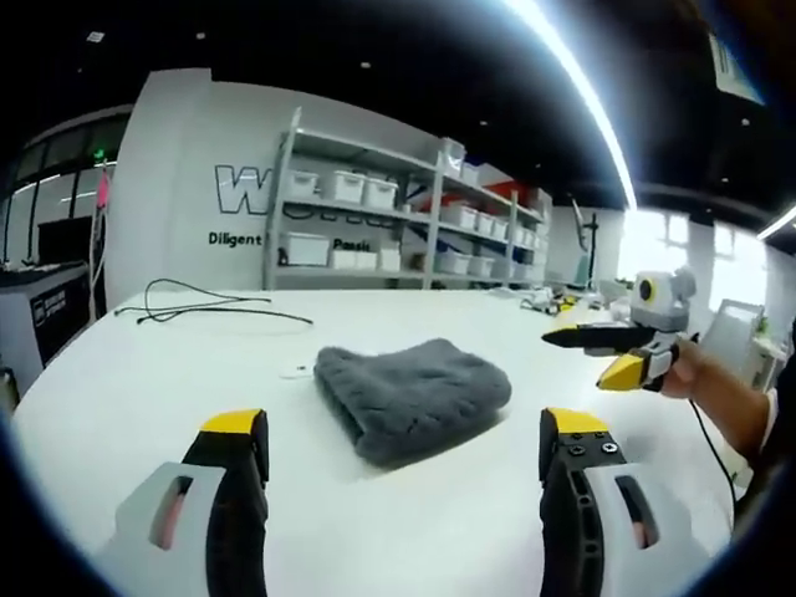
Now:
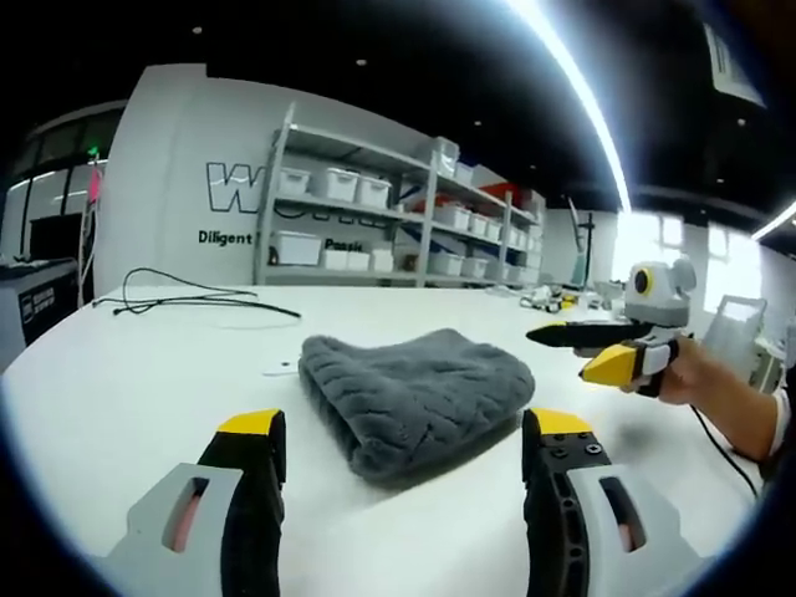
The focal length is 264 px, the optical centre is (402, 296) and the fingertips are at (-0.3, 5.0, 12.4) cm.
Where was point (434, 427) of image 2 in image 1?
[419, 421]
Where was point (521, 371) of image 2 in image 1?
[497, 377]
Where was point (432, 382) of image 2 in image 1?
[420, 386]
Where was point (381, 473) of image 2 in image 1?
[378, 454]
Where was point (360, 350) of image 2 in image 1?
[365, 358]
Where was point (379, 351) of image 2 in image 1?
[381, 359]
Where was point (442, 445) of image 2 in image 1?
[426, 436]
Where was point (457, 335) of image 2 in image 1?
[448, 344]
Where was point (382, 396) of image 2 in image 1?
[381, 396]
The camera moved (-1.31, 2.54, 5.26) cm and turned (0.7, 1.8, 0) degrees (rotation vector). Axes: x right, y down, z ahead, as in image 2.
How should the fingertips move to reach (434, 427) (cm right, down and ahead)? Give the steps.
Same point in image 1: (419, 421)
Lens distortion: too large to triangulate
Depth by eye ≈ 15.6 cm
Right of the camera ≈ 2.1 cm
Down from the camera ≈ 8.5 cm
From the fingertips = (right, down, depth) - fingertips = (2.1, 8.5, 15.6) - (-0.3, 5.0, 12.4) = (2.4, 3.5, 3.2) cm
Between the fingers? no
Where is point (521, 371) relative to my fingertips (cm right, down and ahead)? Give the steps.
Same point in image 1: (497, 377)
Lens distortion: too large to triangulate
Depth by eye ≈ 22.4 cm
Right of the camera ≈ 11.2 cm
Down from the camera ≈ 7.1 cm
From the fingertips = (right, down, depth) - fingertips = (11.2, 7.1, 22.4) - (-0.3, 5.0, 12.4) = (11.5, 2.1, 10.0) cm
Between the fingers? no
